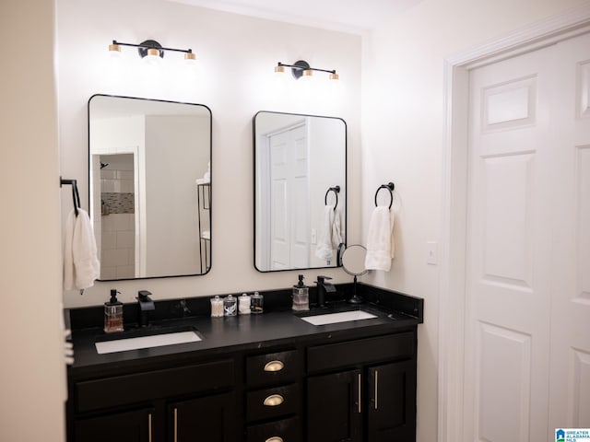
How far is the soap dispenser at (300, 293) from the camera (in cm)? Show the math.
Edges: (300, 274), (300, 312)
True size ≈ 21.5 cm
Apparent size = 312 - 274 = 38 px
Focal length ≈ 490 px
Distance from the camera = focal length · true size / apparent size = 490 · 21.5 / 38 = 277.2 cm
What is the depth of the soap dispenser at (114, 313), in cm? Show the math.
Edges: (113, 288), (113, 332)
True size ≈ 21.0 cm
Apparent size = 332 - 288 = 44 px
Distance from the camera = focal length · true size / apparent size = 490 · 21.0 / 44 = 233.9 cm
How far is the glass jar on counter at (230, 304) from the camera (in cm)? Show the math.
Edges: (230, 294), (230, 316)
True size ≈ 11.9 cm
Apparent size = 316 - 294 = 22 px
Distance from the camera = focal length · true size / apparent size = 490 · 11.9 / 22 = 265.0 cm
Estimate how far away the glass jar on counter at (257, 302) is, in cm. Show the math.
Edges: (257, 291), (257, 313)
True size ≈ 12.4 cm
Apparent size = 313 - 291 = 22 px
Distance from the camera = focal length · true size / apparent size = 490 · 12.4 / 22 = 276.2 cm
